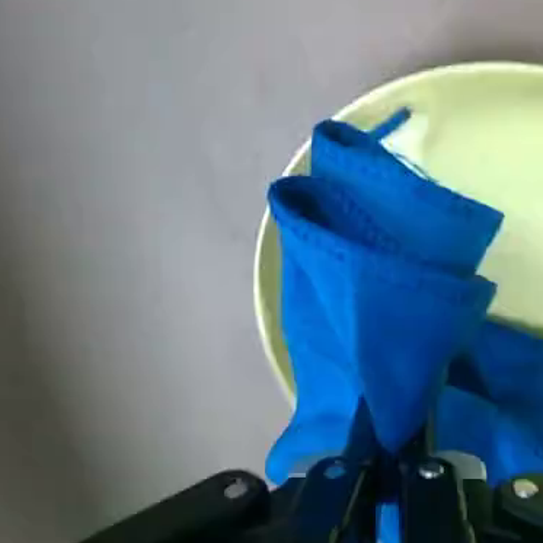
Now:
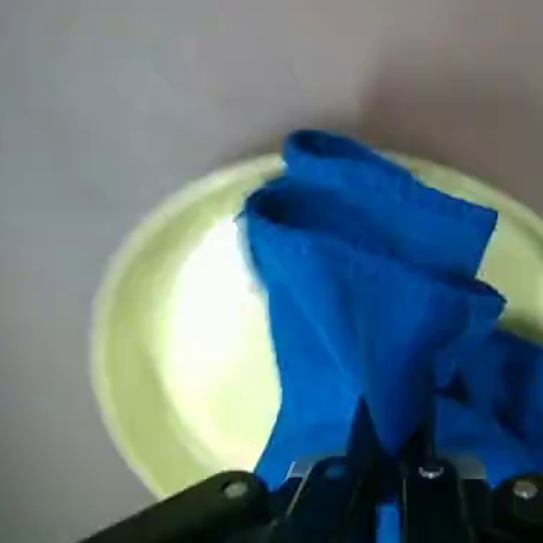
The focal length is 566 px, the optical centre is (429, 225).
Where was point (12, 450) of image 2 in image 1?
[169, 454]
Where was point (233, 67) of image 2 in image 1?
hidden
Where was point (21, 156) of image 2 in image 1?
[187, 215]
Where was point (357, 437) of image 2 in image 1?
on the gripper
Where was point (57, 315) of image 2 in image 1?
[207, 343]
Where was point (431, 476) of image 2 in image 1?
on the gripper
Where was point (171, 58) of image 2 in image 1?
[300, 138]
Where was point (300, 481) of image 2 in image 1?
on the gripper
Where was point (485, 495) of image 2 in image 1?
on the gripper
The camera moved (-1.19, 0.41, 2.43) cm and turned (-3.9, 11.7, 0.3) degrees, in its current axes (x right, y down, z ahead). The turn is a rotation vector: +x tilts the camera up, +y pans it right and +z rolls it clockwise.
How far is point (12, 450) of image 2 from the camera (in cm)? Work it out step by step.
In image 1: (169, 454)
Lens distortion: small
Corrected for the turn = (169, 454) rotated by (3.9, -11.7, -0.3) degrees = (23, 438)
Shift in y = 438 - 450 = -12 px
Pixels from centre = 438 - 225 = 213 px
Depth = (focal length × move down - pixels from centre × move ahead) / shift = (566 × 0.41 - 213 × 2.43) / (-12) = (232.06 - 517.59) / (-12) = -285.53 / (-12) = 23.8 cm
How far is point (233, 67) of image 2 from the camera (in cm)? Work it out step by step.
In image 1: hidden, so can't triangulate
Estimated depth ≈ 16.8 cm
